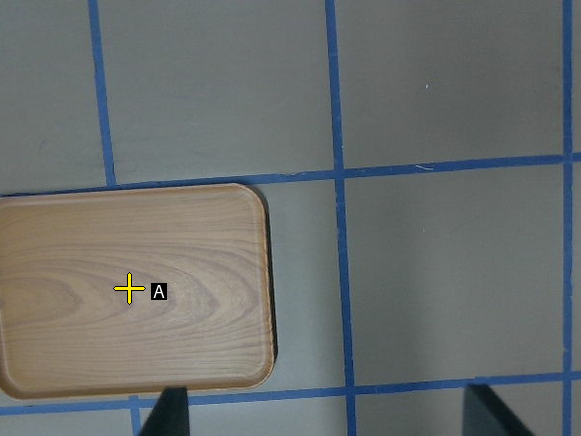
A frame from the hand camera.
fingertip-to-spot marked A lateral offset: Left: 0.19 metres
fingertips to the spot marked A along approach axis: 0.33 metres
